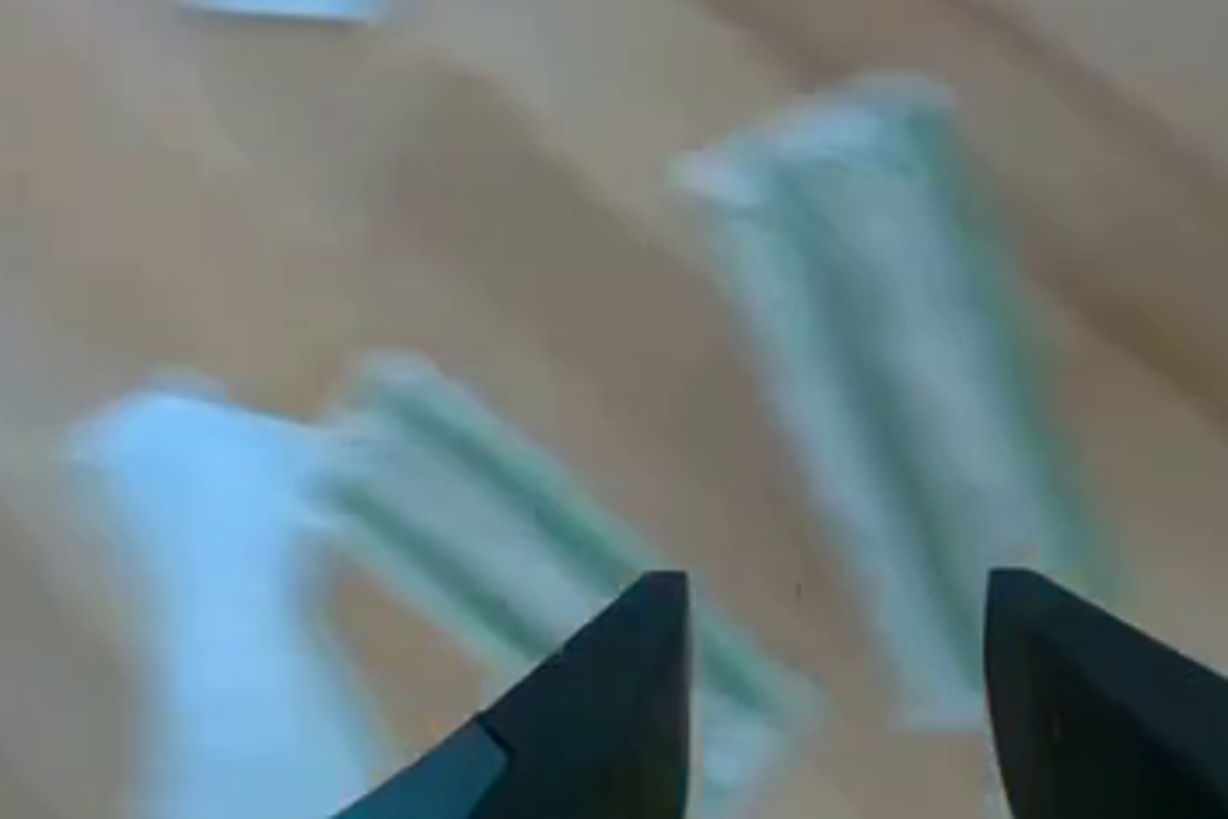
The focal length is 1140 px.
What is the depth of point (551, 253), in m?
0.178
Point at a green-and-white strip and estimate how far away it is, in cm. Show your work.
Position in the image: (855, 232)
Opposite edges: (800, 450), (1027, 357)
Size in pixels = √((1027 - 800)² + (450 - 357)²) = 245 px
Real size ≈ 3.5 cm
Distance = focal length × real size / size in pixels = 1140 × 3.5 / 245 = 16.3 cm
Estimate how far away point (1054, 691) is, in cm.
8.8
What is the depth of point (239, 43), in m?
0.192
